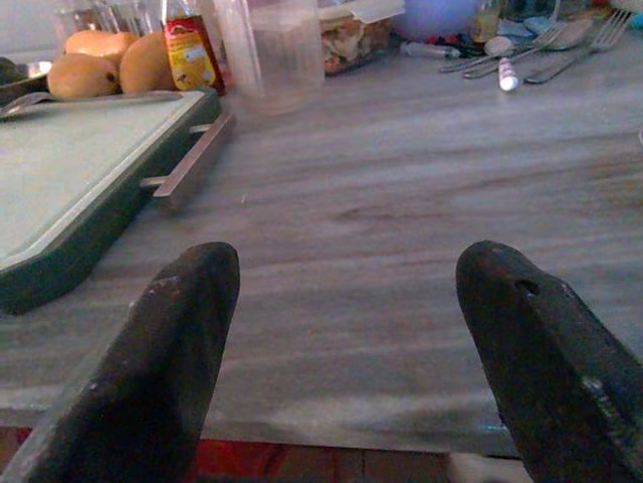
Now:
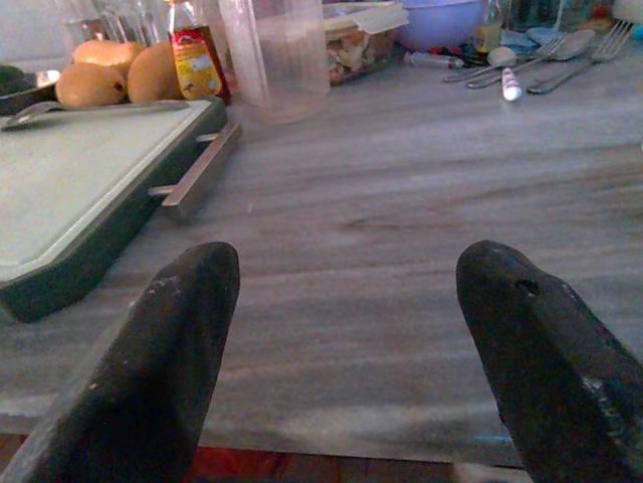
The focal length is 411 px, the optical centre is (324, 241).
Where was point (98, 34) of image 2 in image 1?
[91, 25]
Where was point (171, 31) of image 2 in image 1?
[163, 21]
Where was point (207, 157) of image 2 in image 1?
[200, 148]
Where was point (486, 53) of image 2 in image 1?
[483, 43]
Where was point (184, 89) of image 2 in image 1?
[177, 79]
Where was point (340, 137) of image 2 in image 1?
[334, 127]
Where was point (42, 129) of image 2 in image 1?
[32, 120]
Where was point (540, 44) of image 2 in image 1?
[537, 34]
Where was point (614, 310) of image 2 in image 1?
[609, 298]
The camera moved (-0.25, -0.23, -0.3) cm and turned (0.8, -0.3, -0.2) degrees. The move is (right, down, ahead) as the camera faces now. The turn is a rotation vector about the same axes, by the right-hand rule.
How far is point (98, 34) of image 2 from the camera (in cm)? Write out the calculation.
In image 1: (91, 25)
Lens distortion: small
Corrected for the turn = (91, 25) rotated by (-0.8, 0.3, 0.2) degrees = (96, 32)
Parallax in x = 96 − 98 = -2 px, too small to triangulate
Depth ≈ 62.8 cm
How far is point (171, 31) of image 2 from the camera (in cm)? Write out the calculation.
In image 1: (163, 21)
Lens distortion: small
Corrected for the turn = (163, 21) rotated by (-0.8, 0.3, 0.2) degrees = (167, 28)
Parallax in x = 167 − 171 = -4 px, too small to triangulate
Depth ≈ 41.2 cm
